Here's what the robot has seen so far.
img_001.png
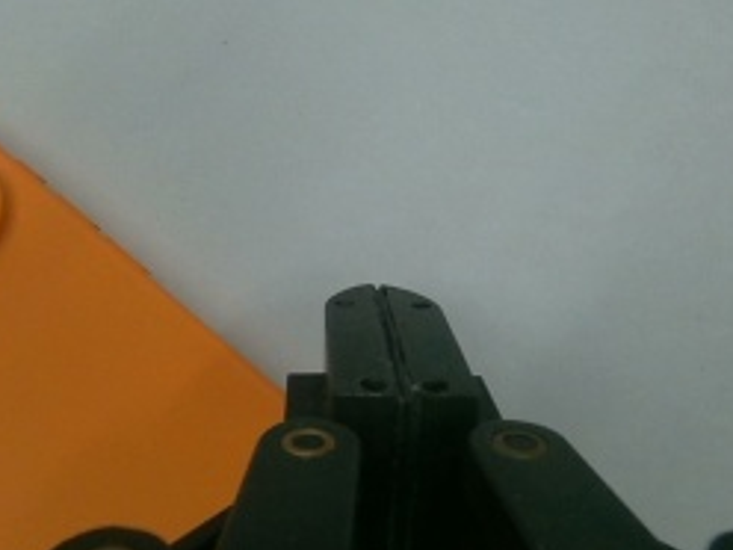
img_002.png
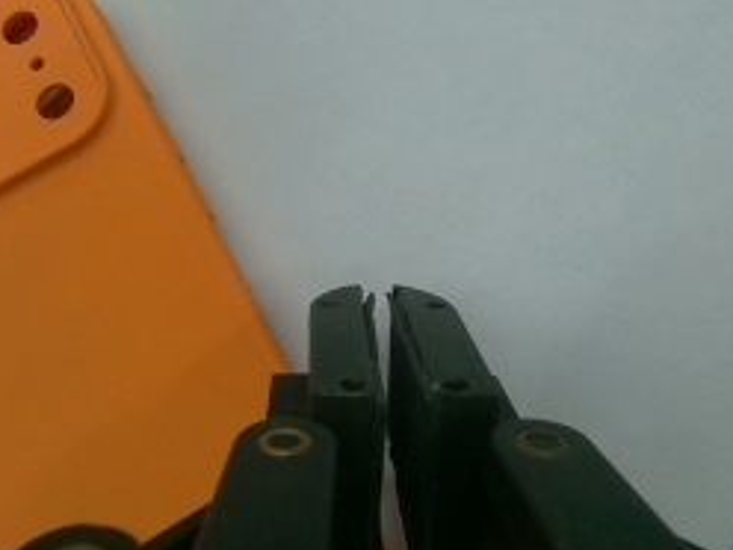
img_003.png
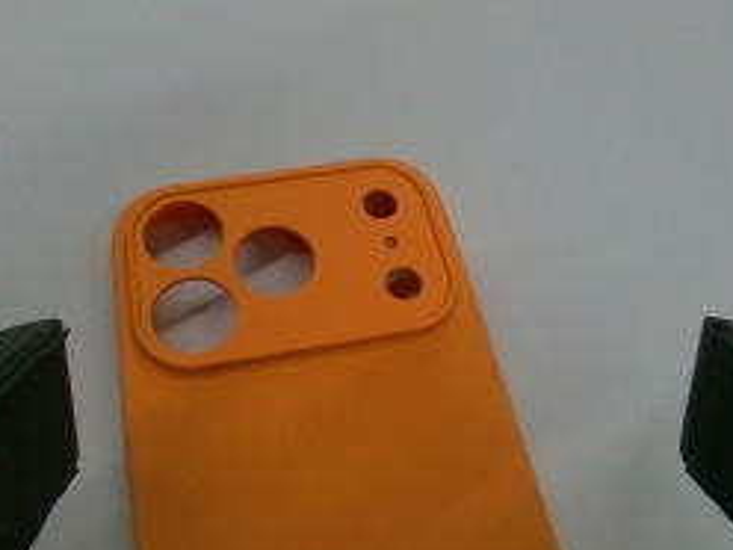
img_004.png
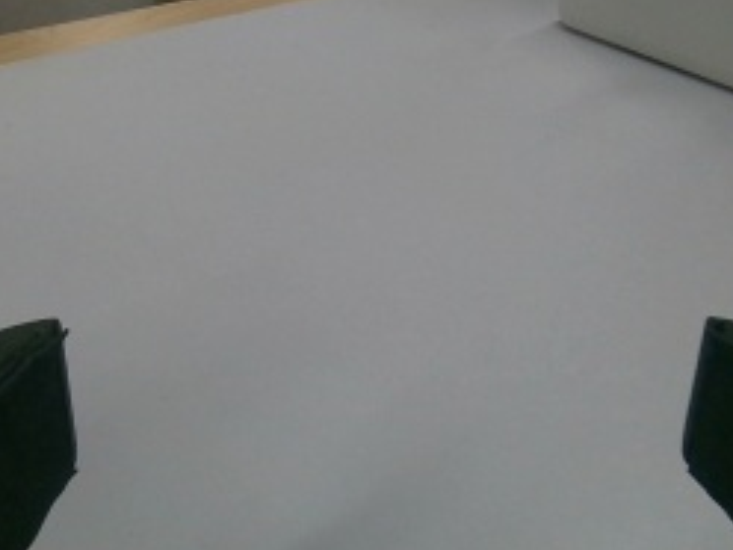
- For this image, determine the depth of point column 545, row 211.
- 11 inches
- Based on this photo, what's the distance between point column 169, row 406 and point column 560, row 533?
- 4 inches
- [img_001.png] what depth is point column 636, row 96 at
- 5 inches
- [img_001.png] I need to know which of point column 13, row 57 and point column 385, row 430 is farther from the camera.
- point column 13, row 57
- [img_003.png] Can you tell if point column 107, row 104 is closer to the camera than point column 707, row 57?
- yep
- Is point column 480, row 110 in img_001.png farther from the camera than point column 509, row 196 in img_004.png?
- nope
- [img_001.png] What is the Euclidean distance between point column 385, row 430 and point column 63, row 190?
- 4 inches
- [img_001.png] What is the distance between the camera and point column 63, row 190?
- 5 inches
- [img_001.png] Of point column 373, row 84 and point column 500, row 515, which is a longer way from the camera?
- point column 373, row 84
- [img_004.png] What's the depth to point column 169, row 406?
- 7 inches
